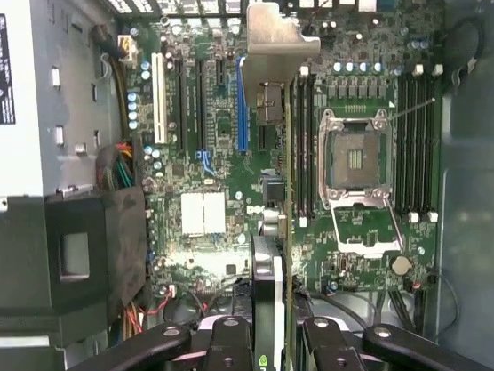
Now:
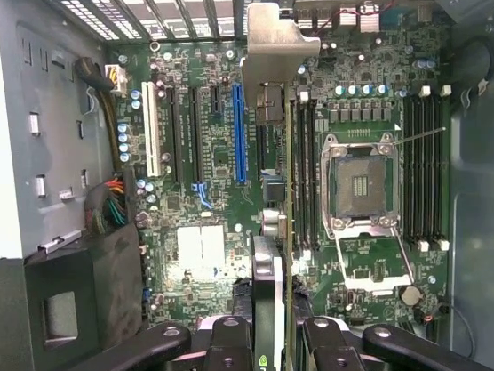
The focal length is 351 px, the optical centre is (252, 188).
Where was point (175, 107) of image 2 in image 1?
[182, 78]
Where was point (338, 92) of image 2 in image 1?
[337, 69]
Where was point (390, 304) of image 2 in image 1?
[381, 274]
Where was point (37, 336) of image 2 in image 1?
[54, 271]
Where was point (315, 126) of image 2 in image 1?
[314, 101]
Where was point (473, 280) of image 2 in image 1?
[459, 249]
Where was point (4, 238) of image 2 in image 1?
[27, 177]
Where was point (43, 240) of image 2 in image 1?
[60, 185]
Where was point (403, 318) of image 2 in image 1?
[393, 288]
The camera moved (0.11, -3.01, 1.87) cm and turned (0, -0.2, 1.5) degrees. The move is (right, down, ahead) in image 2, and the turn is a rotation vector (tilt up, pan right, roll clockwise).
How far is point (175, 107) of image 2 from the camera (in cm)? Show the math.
Match in image 1: (182, 78)
Lens distortion: small
With the camera's turn undone = (182, 78) rotated by (0, 0.2, -1.5) degrees = (180, 80)
Parallax in y = 80 − 107 = -27 px
Pixels from centre = 80 − 188 = -108 px
Depth = (focal length × move down − pixels from centre × move ahead) ÷ parallax = (351 × (-3.01) − (-108) × 1.87) ÷ (-27) = (-1056.51 − (-201.96)) ÷ (-27) = -854.55 ÷ (-27) = 31.6 cm
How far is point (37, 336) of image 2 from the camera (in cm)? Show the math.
Match in image 1: (54, 271)
Lens distortion: small
With the camera's turn undone = (54, 271) rotated by (0, 0.2, -1.5) degrees = (58, 276)
Parallax in y = 276 − 336 = -60 px
Pixels from centre = 276 − 188 = 88 px
Depth = (focal length × move down − pixels from centre × move ahead) ÷ parallax = (351 × (-3.01) − 88 × 1.87) ÷ (-60) = (-1056.51 − 164.56) ÷ (-60) = -1221.07 ÷ (-60) = 20.4 cm
